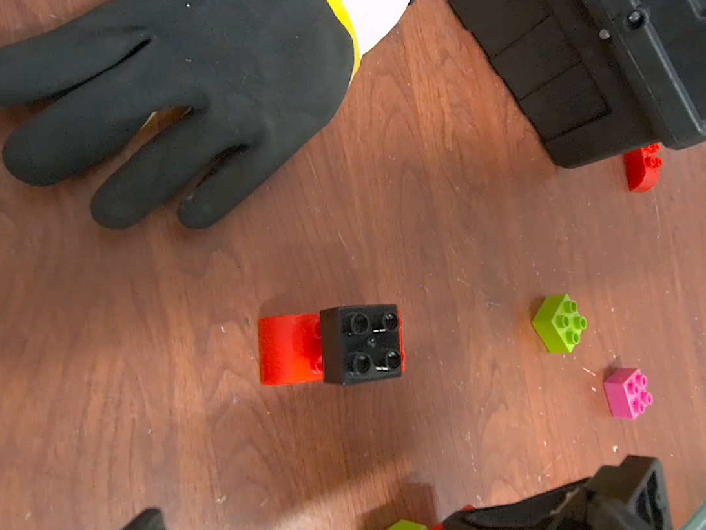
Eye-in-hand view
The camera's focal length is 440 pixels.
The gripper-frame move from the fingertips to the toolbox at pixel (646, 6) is 0.164 metres to the right, 0.104 metres up and 0.251 metres forward.
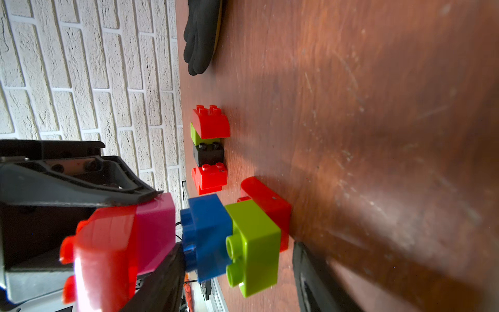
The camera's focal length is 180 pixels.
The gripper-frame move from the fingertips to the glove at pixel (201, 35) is 0.040 metres to the left, 0.108 metres up and 0.142 metres forward.
